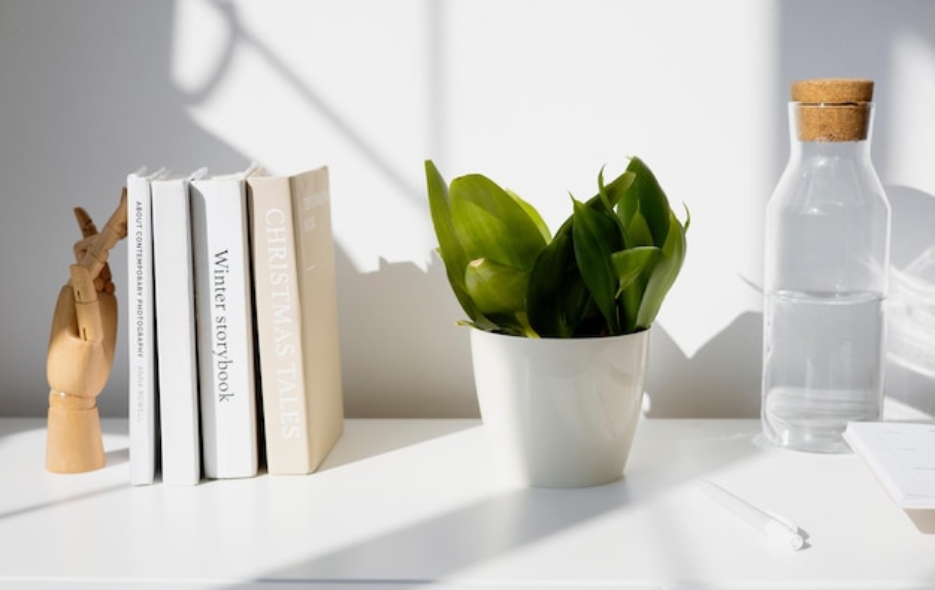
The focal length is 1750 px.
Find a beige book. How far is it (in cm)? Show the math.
Location: (296, 320)
Edges: (290, 177), (302, 472)
Size in pixels = sqrt((302 - 290)^2 + (472 - 177)^2) = 295 px
Physical size ≈ 21.7 cm
Depth = focal length * physical size / size in pixels = 1750 * 21.7 / 295 = 128.7 cm
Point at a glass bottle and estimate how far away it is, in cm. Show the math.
Location: (825, 271)
Edges: (816, 450), (834, 79)
Size in pixels = sqrt((834 - 816)^2 + (450 - 79)^2) = 371 px
Physical size ≈ 29.0 cm
Depth = focal length * physical size / size in pixels = 1750 * 29.0 / 371 = 136.8 cm
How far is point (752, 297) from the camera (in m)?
1.468
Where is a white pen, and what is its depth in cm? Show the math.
Location: (756, 516)
Edges: (698, 481), (804, 544)
Size in pixels = sqrt((804 - 698)^2 + (544 - 481)^2) = 123 px
Physical size ≈ 8.3 cm
Depth = focal length * physical size / size in pixels = 1750 * 8.3 / 123 = 118.1 cm
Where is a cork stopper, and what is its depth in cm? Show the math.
Location: (832, 109)
Edges: (795, 109), (870, 108)
Size in pixels = sqrt((870 - 795)^2 + (109 - 108)^2) = 75 px
Physical size ≈ 5.6 cm
Depth = focal length * physical size / size in pixels = 1750 * 5.6 / 75 = 130.7 cm
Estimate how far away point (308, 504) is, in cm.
123.5
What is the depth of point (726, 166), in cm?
144.5
